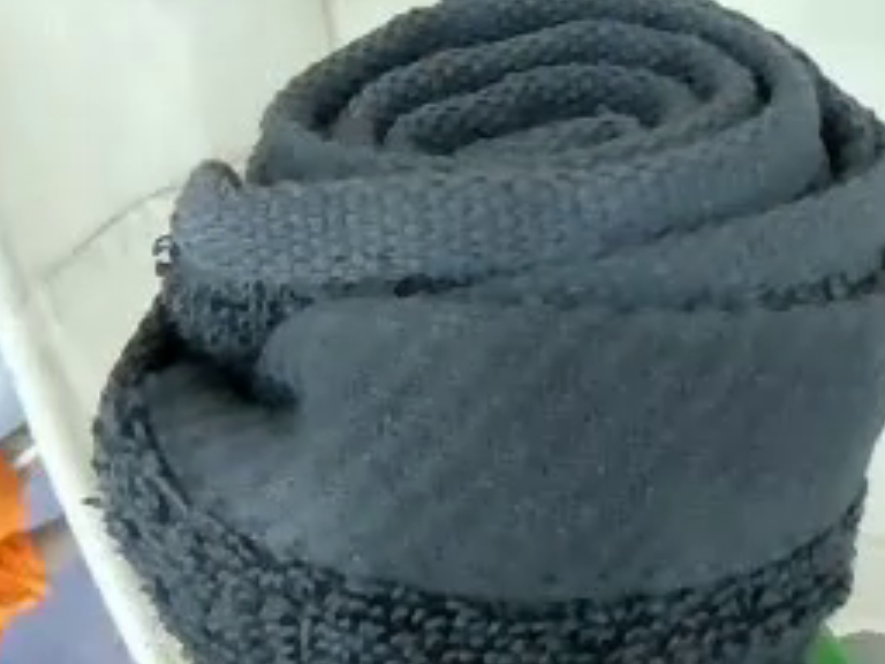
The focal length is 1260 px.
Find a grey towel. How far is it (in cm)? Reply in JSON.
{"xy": [499, 392], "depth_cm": 8.4}
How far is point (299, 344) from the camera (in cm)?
8.6
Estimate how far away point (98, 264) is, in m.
0.281
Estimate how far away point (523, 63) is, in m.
0.113
